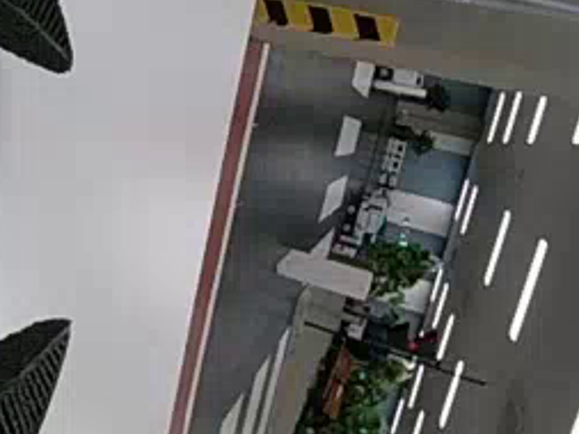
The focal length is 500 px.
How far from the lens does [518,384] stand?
17.887 feet

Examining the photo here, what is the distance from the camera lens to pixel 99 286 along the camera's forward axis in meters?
0.335

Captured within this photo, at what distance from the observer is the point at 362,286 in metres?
4.840

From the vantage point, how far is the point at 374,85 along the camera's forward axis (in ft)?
27.934

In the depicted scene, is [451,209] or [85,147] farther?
[451,209]

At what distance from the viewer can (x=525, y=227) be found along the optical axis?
271.57 inches

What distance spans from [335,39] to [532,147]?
6.657m

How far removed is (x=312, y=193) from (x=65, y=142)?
5.450m

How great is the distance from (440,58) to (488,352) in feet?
19.253

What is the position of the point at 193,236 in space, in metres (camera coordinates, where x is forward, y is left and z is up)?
(0.463, 0.090, -0.018)

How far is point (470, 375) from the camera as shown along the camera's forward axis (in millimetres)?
7565

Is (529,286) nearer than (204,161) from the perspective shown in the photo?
No

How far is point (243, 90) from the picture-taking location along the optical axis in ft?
9.124

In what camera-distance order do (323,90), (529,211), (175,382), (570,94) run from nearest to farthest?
1. (175,382)
2. (570,94)
3. (323,90)
4. (529,211)

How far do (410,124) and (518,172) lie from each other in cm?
556.1

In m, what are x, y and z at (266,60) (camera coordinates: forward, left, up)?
(3.080, 0.145, 0.990)

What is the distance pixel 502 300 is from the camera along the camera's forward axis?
23.200 feet

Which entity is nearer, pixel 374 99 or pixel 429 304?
pixel 374 99

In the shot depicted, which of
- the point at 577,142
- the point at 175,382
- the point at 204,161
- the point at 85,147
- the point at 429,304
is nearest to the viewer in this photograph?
the point at 85,147

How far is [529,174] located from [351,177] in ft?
8.984

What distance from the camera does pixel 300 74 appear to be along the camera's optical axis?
3.925 metres

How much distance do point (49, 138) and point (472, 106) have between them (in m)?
13.845

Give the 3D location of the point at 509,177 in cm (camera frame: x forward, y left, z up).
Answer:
(875.1, -381.6, 70.7)
